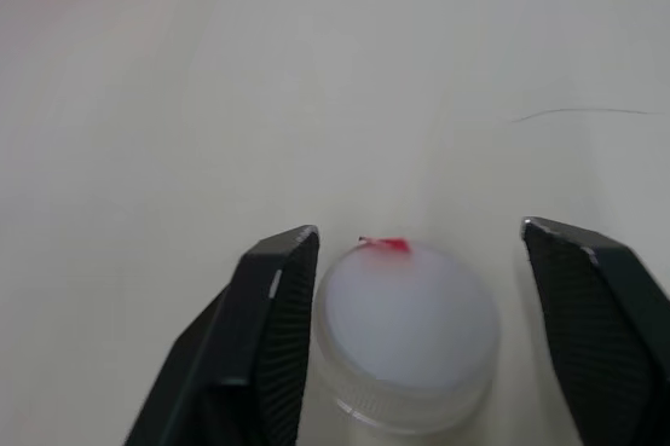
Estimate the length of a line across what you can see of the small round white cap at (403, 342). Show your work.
Actual size ≈ 3.8 cm
Endpoints: (389, 430), (420, 243)
Size in pixels = √((420 - 389)² + (430 - 243)²) = 190 px
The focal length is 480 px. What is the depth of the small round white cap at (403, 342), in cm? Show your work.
Distance = focal length · actual size / size in pixels = 480 · 3.8 / 190 = 9.6 cm
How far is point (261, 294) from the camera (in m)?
0.067
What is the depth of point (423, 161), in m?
0.147
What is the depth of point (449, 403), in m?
0.088
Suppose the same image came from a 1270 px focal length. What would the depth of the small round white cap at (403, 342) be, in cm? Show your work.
Distance = focal length · actual size / size in pixels = 1270 · 3.8 / 190 = 25.4 cm
